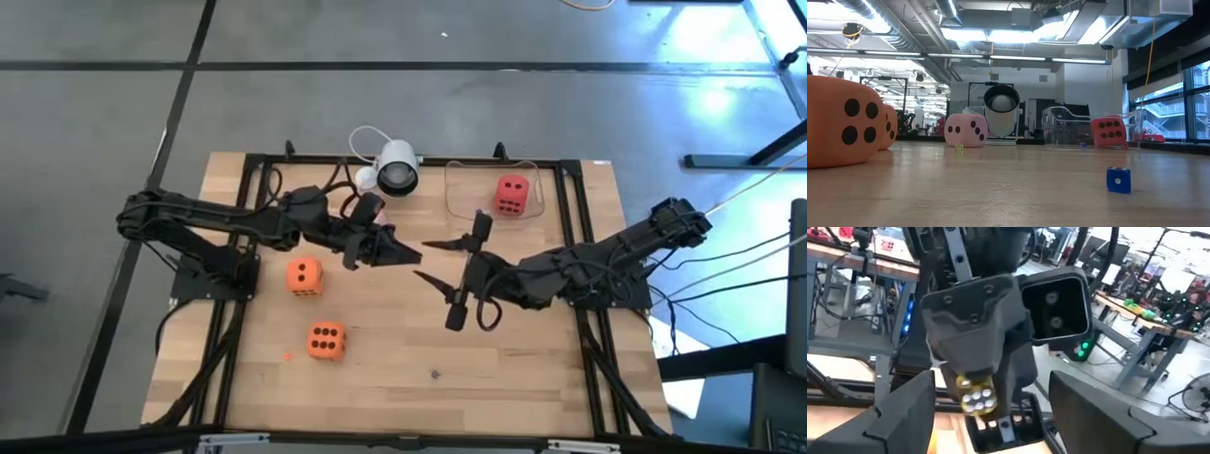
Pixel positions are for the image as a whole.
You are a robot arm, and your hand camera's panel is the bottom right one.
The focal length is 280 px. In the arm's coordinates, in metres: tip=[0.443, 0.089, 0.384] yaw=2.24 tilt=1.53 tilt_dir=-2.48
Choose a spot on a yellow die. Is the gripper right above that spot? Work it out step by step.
Yellow die: at (979, 395)
Where the gripper would land: (992, 393)
Gap right in the image ≈ -0.004 m
Gap up in the image ≈ 0.001 m
Image right, in the arm's axes = (cos(yaw), sin(yaw)) = (cos(2.24), sin(2.24)) = (-0.620, 0.784)
Image up, in the arm's axes = (-sin(yaw), cos(yaw)) = (-0.784, -0.620)
Move = gap right × image right + gap up × image up = -0.004 × (-0.620, 0.784) + 0.001 × (-0.784, -0.620) = (0.002, -0.004) m
New position = tip + move = (0.443, 0.089) + (0.002, -0.004) = (0.445, 0.085) m
Distance to move = √(0.002² + (-0.004)²) = 0.004 m
Lined up (within 0.02 m)? 0.004 < 0.02, so yes
